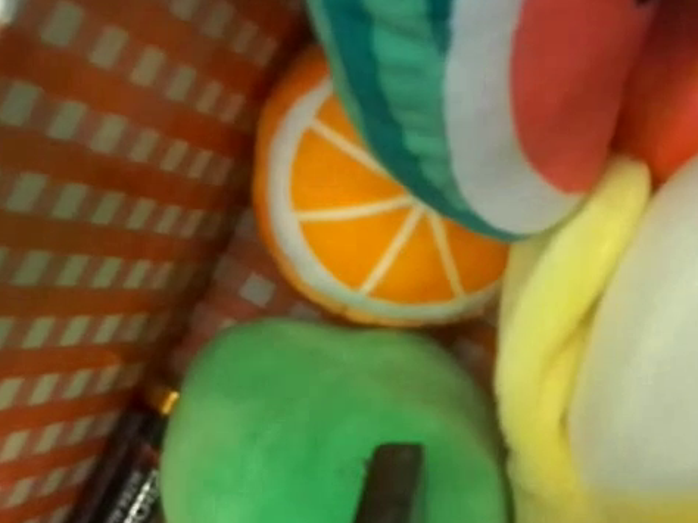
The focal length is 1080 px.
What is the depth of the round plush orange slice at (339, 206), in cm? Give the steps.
True size ≈ 4.8 cm
Endpoints: (259, 122), (450, 323)
Size in pixels = √((450 − 259)² + (323 − 122)²) = 277 px
Depth = focal length × true size ÷ size in pixels = 1080 × 4.8 ÷ 277 = 18.7 cm
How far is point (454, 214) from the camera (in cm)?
15.3
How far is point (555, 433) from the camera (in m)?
0.166
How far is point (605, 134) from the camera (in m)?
0.149
